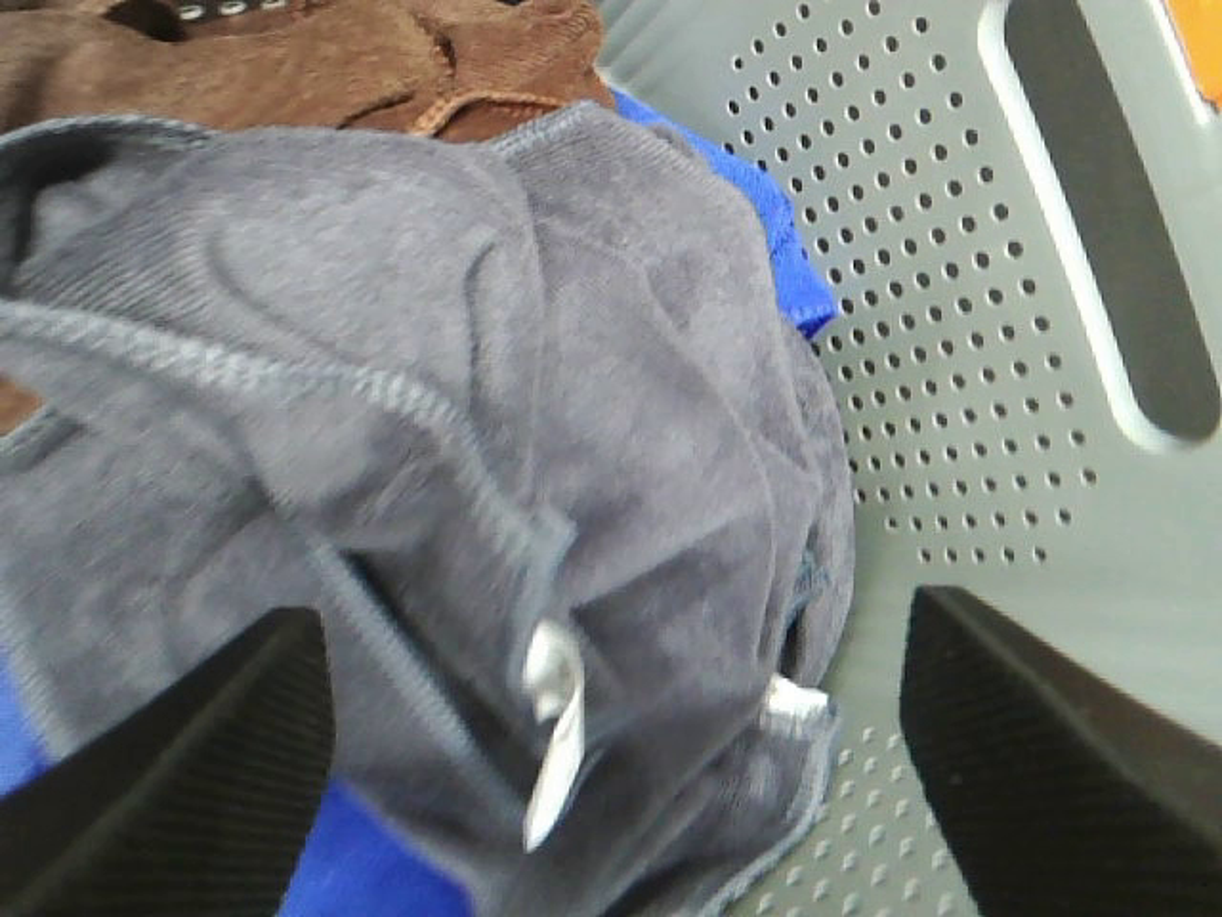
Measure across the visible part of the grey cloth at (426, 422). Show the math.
True size ≈ 14.6 cm
Edge pixels: (426, 140), (426, 851)
Size in the image = 851 − 140 = 711 px
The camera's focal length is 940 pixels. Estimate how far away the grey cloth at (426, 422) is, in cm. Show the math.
Depth = focal length × true size / size in the image = 940 × 14.6 / 711 = 19.3 cm
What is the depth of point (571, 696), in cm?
16.3
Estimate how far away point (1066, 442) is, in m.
0.250
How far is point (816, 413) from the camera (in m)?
0.280
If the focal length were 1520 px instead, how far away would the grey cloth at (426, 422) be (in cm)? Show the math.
Depth = focal length × true size / size in the image = 1520 × 14.6 / 711 = 31.2 cm
